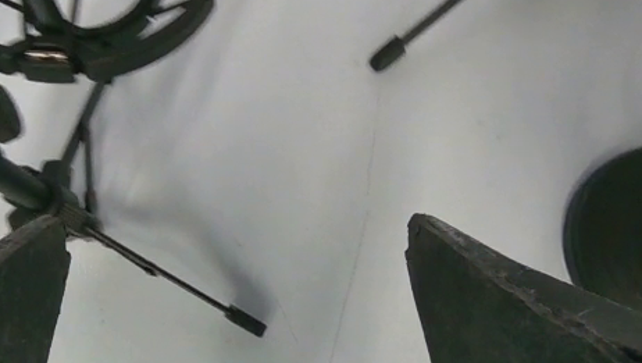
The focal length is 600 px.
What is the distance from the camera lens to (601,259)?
0.312 metres

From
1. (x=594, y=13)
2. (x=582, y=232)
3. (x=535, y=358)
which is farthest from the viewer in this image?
(x=594, y=13)

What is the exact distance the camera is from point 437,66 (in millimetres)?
360

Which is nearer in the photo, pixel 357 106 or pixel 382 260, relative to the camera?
pixel 382 260

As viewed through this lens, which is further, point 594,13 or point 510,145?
point 594,13

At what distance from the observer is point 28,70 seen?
0.169 metres

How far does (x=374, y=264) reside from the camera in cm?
32.6

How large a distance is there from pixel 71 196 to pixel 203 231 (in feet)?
0.258

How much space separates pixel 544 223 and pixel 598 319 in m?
0.252

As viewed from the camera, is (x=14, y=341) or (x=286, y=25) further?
(x=286, y=25)

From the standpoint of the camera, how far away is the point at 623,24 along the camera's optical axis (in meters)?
0.362

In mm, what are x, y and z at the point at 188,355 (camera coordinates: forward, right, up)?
(315, -71, -93)

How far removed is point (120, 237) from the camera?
337 millimetres

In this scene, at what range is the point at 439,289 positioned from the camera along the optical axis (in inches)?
5.18

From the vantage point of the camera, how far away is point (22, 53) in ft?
0.551

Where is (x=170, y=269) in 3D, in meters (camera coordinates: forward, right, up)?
(0.330, -0.085, -0.049)

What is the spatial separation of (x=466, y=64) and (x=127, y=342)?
249 millimetres

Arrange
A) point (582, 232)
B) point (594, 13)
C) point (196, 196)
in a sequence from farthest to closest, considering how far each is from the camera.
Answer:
1. point (594, 13)
2. point (196, 196)
3. point (582, 232)

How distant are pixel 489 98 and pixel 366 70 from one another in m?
0.071

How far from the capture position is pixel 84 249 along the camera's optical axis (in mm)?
336

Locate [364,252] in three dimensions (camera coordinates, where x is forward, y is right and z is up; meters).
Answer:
(0.328, 0.022, -0.038)

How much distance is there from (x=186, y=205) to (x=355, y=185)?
9.7 cm

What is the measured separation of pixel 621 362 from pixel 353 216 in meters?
0.263
